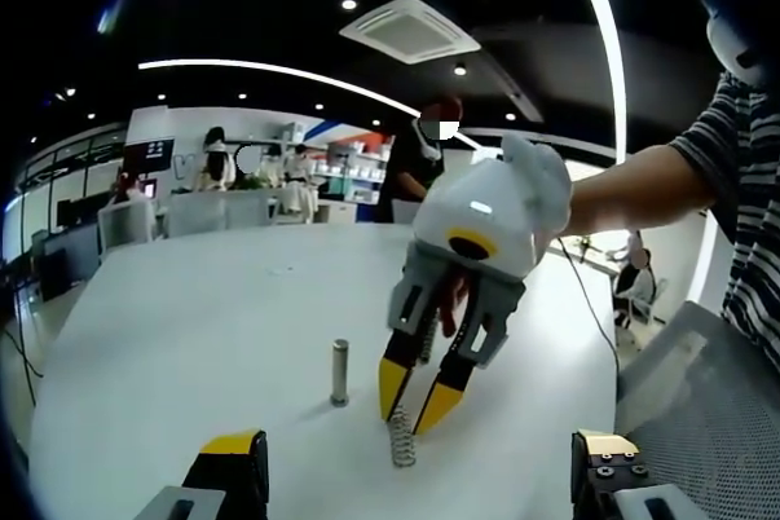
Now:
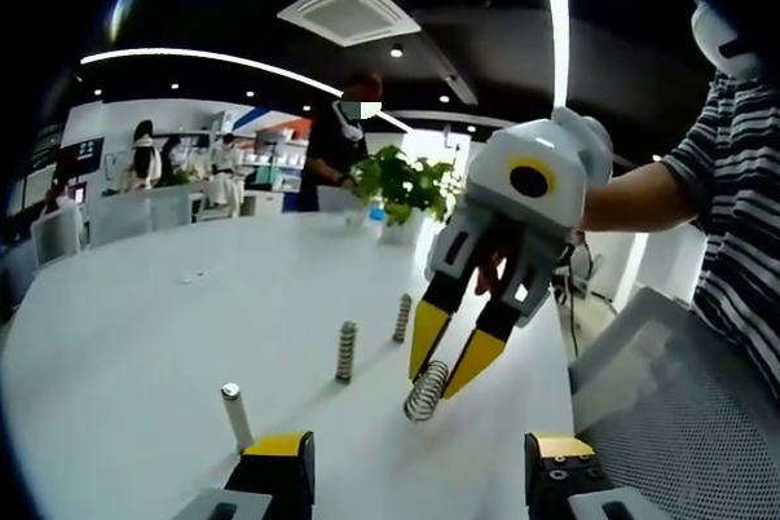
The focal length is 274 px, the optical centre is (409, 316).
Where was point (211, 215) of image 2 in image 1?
[285, 220]
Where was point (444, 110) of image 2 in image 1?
[511, 128]
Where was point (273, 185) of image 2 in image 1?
[346, 196]
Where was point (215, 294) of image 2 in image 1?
[306, 286]
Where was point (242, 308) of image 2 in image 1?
[333, 299]
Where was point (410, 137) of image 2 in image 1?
[479, 154]
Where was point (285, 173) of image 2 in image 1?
[357, 185]
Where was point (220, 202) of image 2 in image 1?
[294, 209]
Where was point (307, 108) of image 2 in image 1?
[376, 122]
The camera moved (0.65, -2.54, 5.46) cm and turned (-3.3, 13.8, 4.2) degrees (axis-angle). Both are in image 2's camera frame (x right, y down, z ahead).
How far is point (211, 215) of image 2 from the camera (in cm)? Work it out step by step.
Same point in image 1: (285, 220)
Lens distortion: too large to triangulate
Estimated depth: about 202.3 cm
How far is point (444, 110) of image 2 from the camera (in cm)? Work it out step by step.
Same point in image 1: (511, 128)
Lens distortion: too large to triangulate
Estimated depth: about 354.2 cm
